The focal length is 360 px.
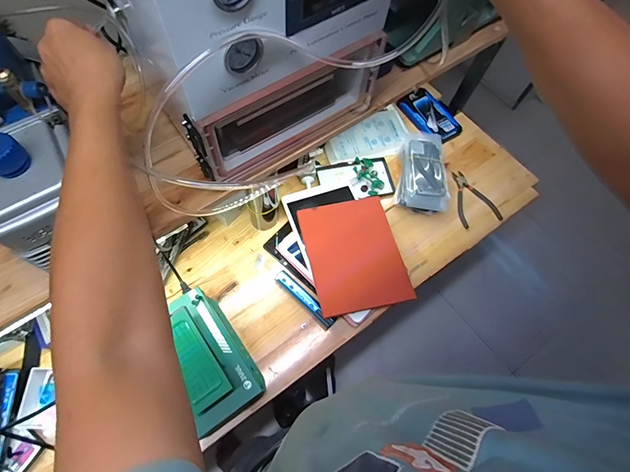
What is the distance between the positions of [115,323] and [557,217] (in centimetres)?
188.3

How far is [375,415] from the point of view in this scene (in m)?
0.339

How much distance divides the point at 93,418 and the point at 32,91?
0.333 meters

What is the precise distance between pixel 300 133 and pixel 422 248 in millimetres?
412

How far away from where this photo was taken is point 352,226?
31.47 inches

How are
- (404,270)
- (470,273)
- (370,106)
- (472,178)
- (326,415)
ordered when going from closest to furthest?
(326,415), (370,106), (404,270), (472,178), (470,273)

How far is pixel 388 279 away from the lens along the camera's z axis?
0.760 m

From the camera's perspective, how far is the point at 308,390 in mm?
1265

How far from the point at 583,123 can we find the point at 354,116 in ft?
1.072

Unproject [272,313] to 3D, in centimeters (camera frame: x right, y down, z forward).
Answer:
(-9.1, 16.3, 75.0)

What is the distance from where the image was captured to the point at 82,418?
7.37 inches

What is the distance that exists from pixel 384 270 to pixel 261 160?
0.371 m

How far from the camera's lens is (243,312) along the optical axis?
0.744 metres

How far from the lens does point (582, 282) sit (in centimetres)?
171.0

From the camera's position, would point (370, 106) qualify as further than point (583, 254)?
No

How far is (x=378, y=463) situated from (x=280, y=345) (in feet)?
1.599

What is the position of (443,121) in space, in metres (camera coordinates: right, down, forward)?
(0.326, -0.293, 0.949)

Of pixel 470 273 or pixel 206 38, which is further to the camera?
pixel 470 273

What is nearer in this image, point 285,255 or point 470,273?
point 285,255

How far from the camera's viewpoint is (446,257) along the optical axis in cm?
81.6

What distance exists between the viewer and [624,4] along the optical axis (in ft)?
4.440

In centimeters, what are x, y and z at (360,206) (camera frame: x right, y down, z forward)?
(10.1, -6.7, 81.8)

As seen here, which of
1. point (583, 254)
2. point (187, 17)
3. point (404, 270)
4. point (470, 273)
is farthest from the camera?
point (583, 254)
